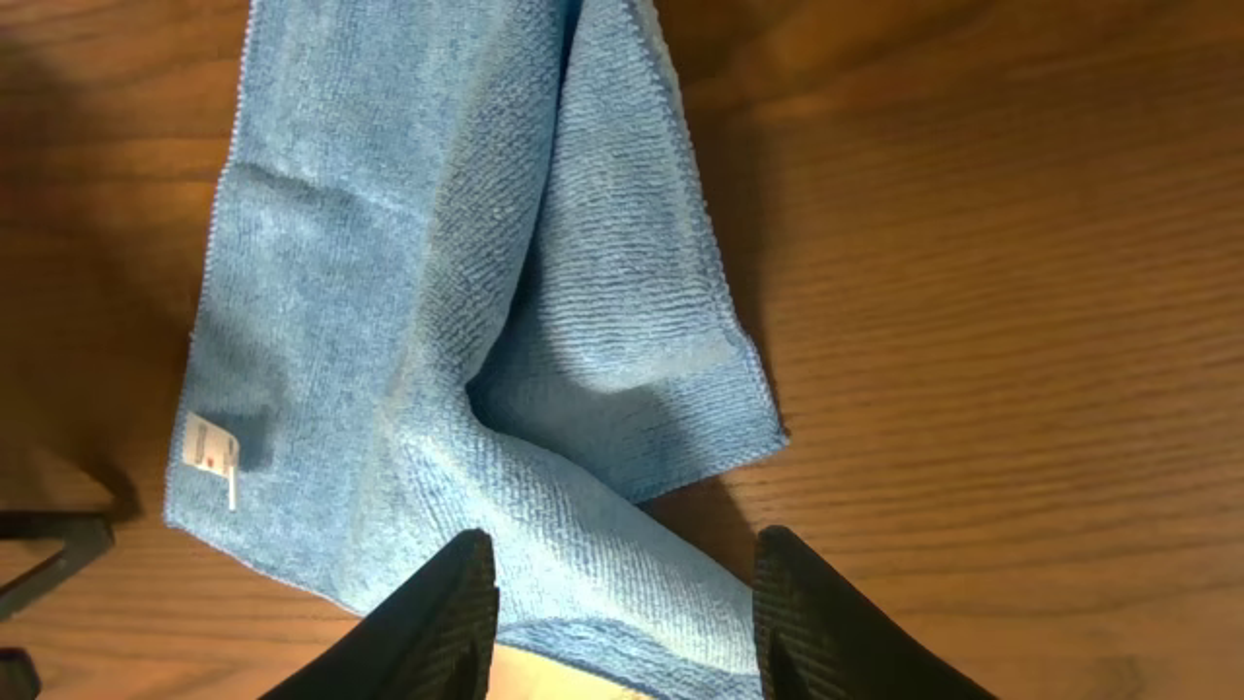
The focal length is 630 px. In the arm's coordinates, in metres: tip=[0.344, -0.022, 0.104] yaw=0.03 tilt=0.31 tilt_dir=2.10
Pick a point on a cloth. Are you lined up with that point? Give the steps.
Cloth: pixel (473, 368)
Spot straight below the gripper: (671, 403)
Error right in the image ≈ -0.056 m
Error up in the image ≈ 0.014 m
Image right, in the arm's axes = (cos(yaw), sin(yaw)) = (cos(0.03), sin(0.03)) = (1.000, 0.030)
Image up, in the arm's axes = (-sin(yaw), cos(yaw)) = (-0.030, 1.000)
Move = error right × image right + error up × image up = -0.056 × (1.000, 0.030) + 0.014 × (-0.030, 1.000) = (-0.056, 0.012) m
Target = tip + move = (0.344, -0.022) + (-0.056, 0.012) = (0.288, -0.010) m
Distance to move = √((-0.056)² + 0.012²) = 0.057 m
Lined up (within 0.02 m)? 0.057 ≥ 0.02, so no
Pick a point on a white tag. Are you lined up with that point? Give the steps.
White tag: pixel (208, 446)
Spot straight below the gripper: (671, 403)
Error right in the image ≈ -0.175 m
Error up in the image ≈ -0.025 m
Image right, in the arm's axes = (cos(yaw), sin(yaw)) = (cos(0.03), sin(0.03)) = (1.000, 0.030)
Image up, in the arm's axes = (-sin(yaw), cos(yaw)) = (-0.030, 1.000)
Move = error right × image right + error up × image up = -0.175 × (1.000, 0.030) + (-0.025) × (-0.030, 1.000) = (-0.174, -0.030) m
Target = tip + move = (0.344, -0.022) + (-0.174, -0.030) = (0.170, -0.052) m
Distance to move = √((-0.174)² + (-0.030)²) = 0.177 m
Lined up (within 0.02 m)? 0.177 ≥ 0.02, so no
